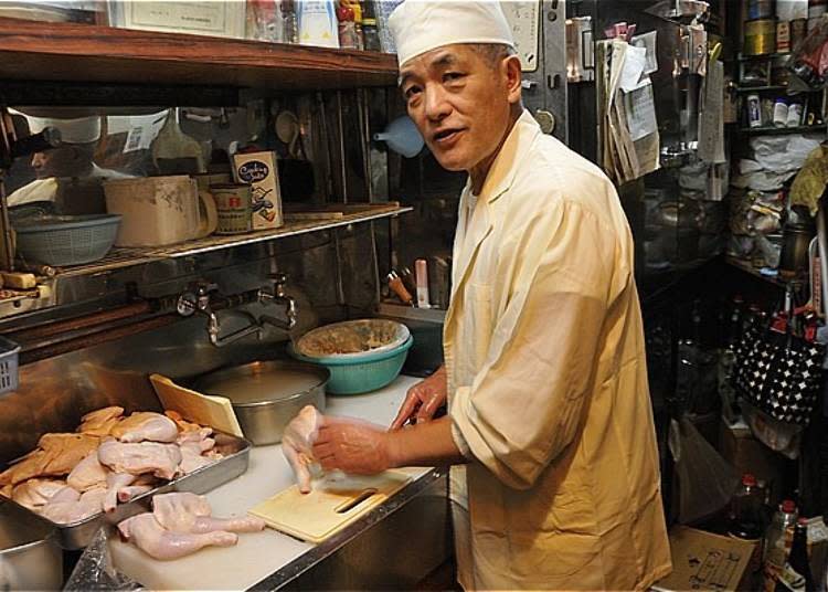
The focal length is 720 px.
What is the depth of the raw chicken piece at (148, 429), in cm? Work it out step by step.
Edges: (111, 430), (178, 431)
Physical size ≈ 12.3 cm
Size in pixels = sqrt((178 - 111)^2 + (431 - 430)^2) = 67 px
Distance from the camera = focal length * physical size / size in pixels = 720 * 12.3 / 67 = 132.2 cm
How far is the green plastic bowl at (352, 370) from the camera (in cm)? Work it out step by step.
Edges: (293, 355), (413, 344)
Physical size ≈ 28.4 cm
Size in pixels = sqrt((413 - 293)^2 + (355 - 344)^2) = 121 px
Distance from the camera = focal length * physical size / size in pixels = 720 * 28.4 / 121 = 169.0 cm
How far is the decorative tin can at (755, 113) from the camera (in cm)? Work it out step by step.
Edges: (753, 94), (755, 127)
Physical size ≈ 14.2 cm
Size in pixels = sqrt((755 - 753)^2 + (127 - 94)^2) = 33 px
Distance from the camera = focal length * physical size / size in pixels = 720 * 14.2 / 33 = 309.8 cm
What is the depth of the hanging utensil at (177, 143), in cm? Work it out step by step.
Edges: (175, 108), (175, 174)
Physical size ≈ 14.6 cm
Size in pixels = 174 - 108 = 66 px
Distance from the camera = focal length * physical size / size in pixels = 720 * 14.6 / 66 = 159.3 cm
